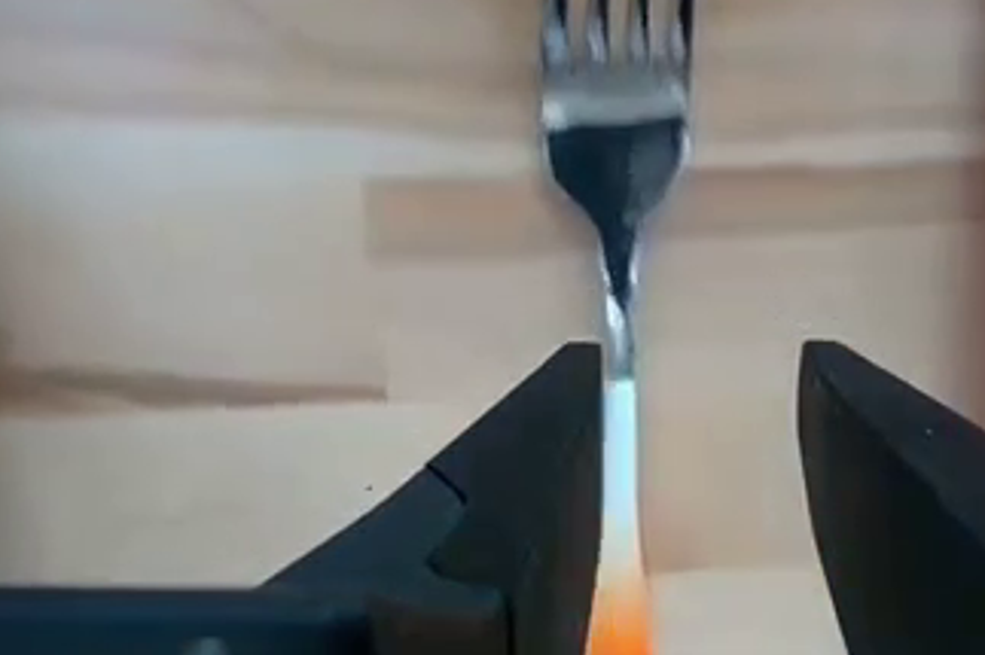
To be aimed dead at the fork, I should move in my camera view up.
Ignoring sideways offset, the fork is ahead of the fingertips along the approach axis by 7.6 cm.
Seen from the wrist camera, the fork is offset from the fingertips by 1.2 cm left.
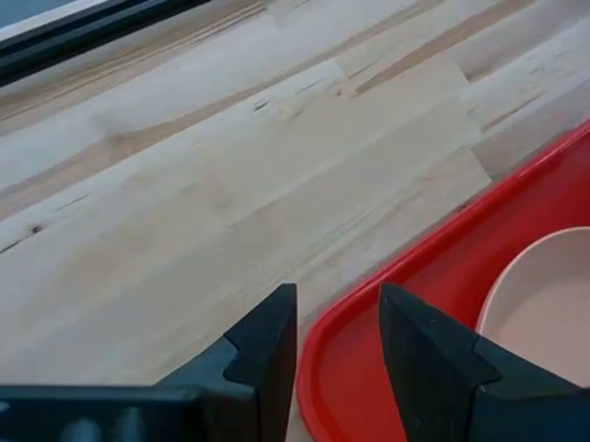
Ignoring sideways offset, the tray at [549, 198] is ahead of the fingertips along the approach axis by 29.1 cm.
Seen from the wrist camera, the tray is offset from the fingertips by 22.7 cm right.
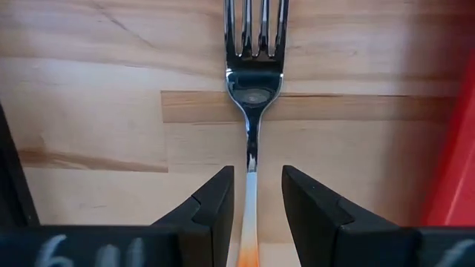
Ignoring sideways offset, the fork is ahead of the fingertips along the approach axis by 1.4 cm.
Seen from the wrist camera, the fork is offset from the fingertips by 0.3 cm left.
